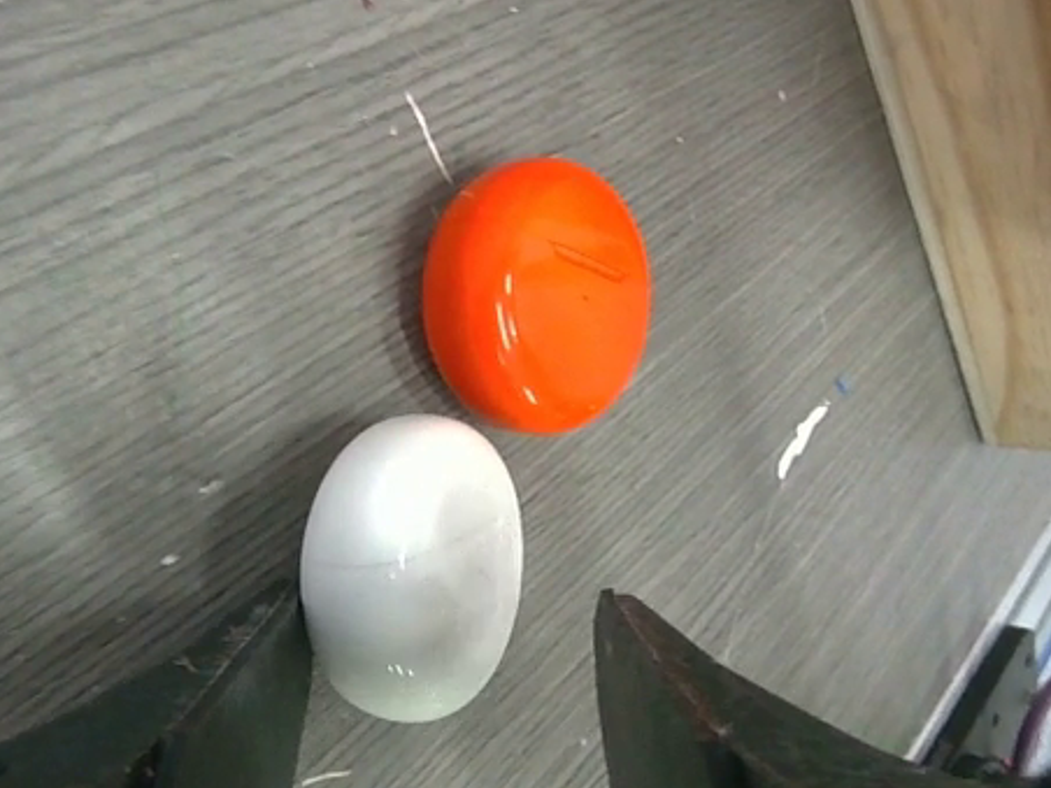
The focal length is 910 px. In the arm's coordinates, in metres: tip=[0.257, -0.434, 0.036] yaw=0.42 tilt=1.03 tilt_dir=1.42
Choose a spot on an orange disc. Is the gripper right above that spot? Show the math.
Orange disc: at (535, 266)
Spot straight below the gripper: (447, 604)
Gap right in the picture ≈ 0.016 m
Gap up in the picture ≈ 0.056 m
Picture right, in the arm's axes = (cos(yaw), sin(yaw)) = (cos(0.42), sin(0.42)) = (0.913, 0.408)
Picture up, in the arm's axes = (-sin(yaw), cos(yaw)) = (-0.408, 0.913)
Move = gap right × picture right + gap up × picture up = 0.016 × (0.913, 0.408) + 0.056 × (-0.408, 0.913) = (-0.008, 0.058) m
Target = tip + move = (0.257, -0.434) + (-0.008, 0.058) = (0.249, -0.376) m
Distance to move = √((-0.008)² + 0.058²) = 0.059 m
Lined up (within 0.02 m)? 0.059 ≥ 0.02, so no
